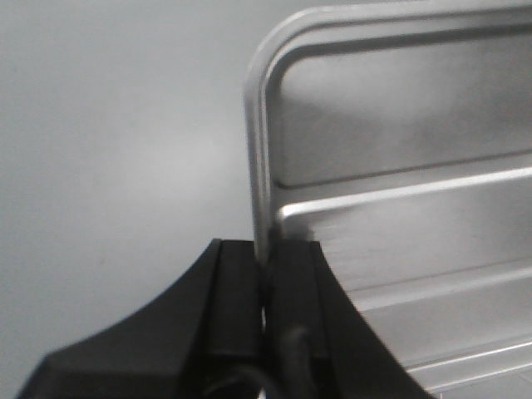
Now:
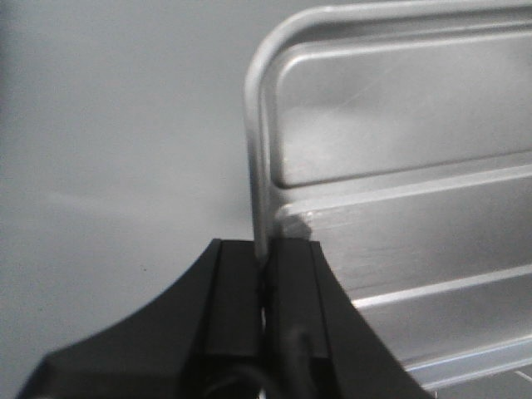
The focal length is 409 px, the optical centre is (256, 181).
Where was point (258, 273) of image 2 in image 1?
on the gripper
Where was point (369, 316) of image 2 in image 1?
[370, 316]
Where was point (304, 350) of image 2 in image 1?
on the gripper
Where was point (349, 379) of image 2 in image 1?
on the gripper
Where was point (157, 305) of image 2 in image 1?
on the gripper
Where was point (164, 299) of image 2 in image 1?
on the gripper
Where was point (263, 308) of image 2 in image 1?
on the gripper
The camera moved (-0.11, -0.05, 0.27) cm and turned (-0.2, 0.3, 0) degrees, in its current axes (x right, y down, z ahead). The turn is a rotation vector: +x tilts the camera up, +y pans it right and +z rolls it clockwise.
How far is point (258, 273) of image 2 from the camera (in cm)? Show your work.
In image 1: it moves with the camera, so can't triangulate
Depth by eye ≈ 10.1 cm
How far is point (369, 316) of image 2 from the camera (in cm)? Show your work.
In image 1: (370, 316)
Lens distortion: small
With the camera's turn undone = (370, 316) rotated by (0.2, -0.3, 0) degrees = (368, 314)
Shift in y = 314 - 316 = -2 px, too small to triangulate
Depth by eye ≈ 17.8 cm
